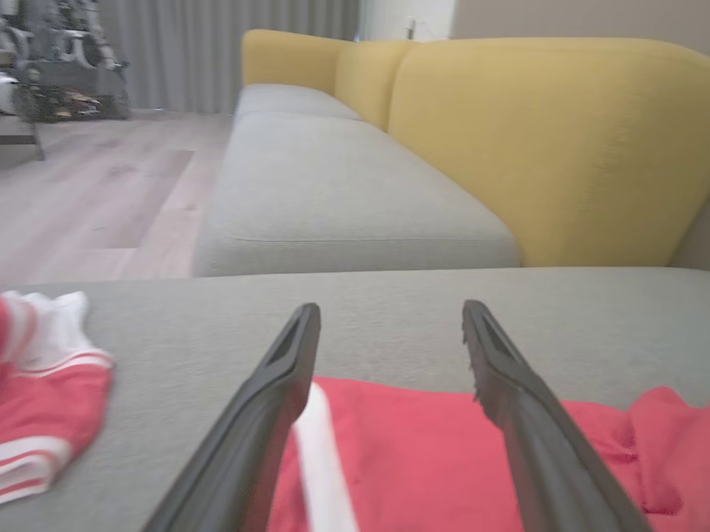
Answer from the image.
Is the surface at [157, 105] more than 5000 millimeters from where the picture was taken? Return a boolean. false
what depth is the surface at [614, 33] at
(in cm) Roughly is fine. ~84 centimeters
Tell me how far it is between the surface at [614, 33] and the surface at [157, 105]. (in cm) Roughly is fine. ~343 centimeters
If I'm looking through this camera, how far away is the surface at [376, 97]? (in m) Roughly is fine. ~1.64 meters
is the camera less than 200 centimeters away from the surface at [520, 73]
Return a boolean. true
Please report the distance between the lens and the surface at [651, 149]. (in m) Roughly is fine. ~0.53 meters
